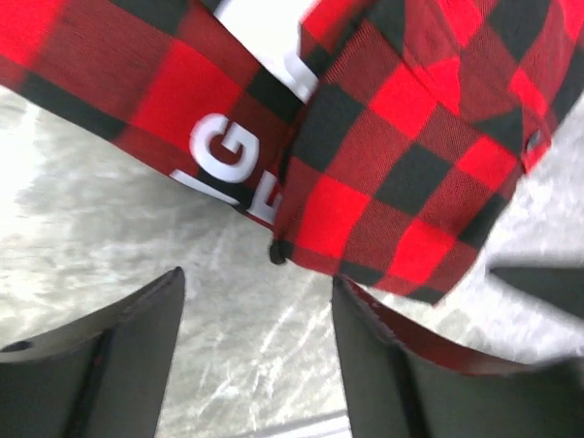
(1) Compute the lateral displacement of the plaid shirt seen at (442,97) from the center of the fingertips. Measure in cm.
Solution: 9 cm to the right, more or less.
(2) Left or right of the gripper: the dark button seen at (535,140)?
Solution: Should be right.
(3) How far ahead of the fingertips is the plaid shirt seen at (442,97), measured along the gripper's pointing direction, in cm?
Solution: About 10 cm.
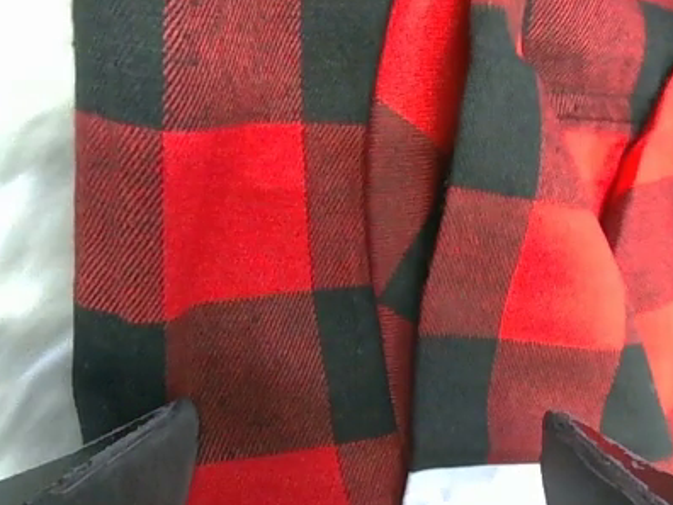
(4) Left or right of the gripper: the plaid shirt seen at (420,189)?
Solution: Should be right.
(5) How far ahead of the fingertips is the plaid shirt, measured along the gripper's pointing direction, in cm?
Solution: About 5 cm.
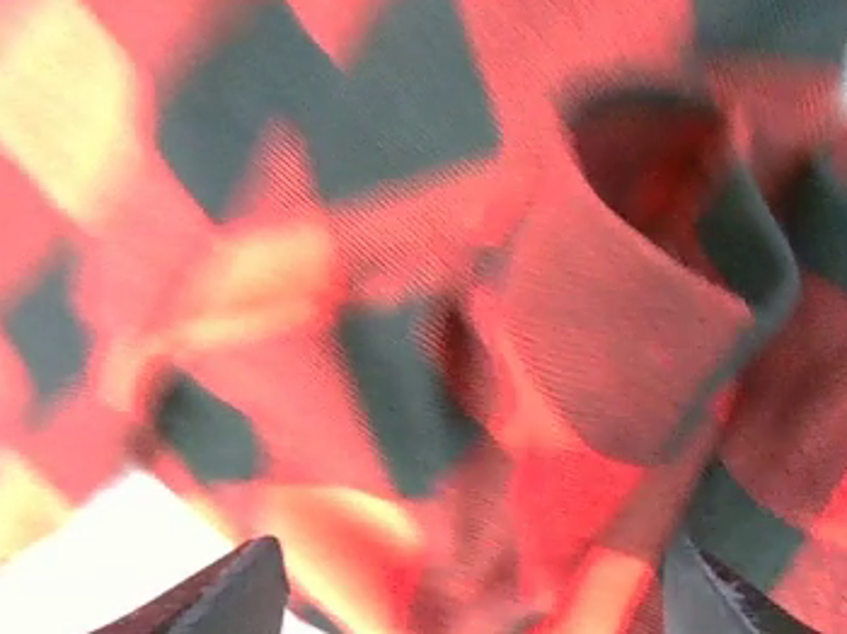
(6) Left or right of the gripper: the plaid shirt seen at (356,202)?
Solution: Should be left.
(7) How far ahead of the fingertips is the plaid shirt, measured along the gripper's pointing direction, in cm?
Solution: About 8 cm.
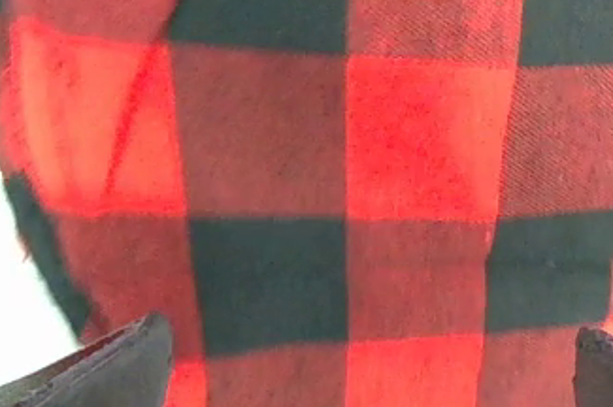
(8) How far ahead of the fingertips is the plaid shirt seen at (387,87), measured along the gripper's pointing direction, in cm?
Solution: About 6 cm.
